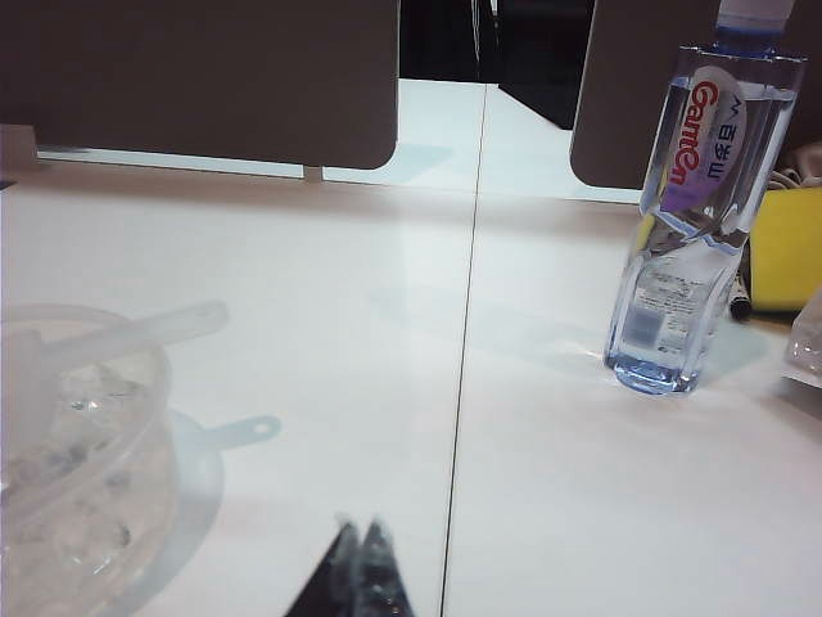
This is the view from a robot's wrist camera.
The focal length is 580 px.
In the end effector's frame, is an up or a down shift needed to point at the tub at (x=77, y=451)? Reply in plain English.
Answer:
In the tool frame, the vertical direction toward the tub at (x=77, y=451) is down.
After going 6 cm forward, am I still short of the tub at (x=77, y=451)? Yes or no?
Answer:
yes
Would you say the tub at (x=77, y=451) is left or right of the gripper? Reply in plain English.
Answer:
Relative to the end effector, the tub at (x=77, y=451) falls on the left.
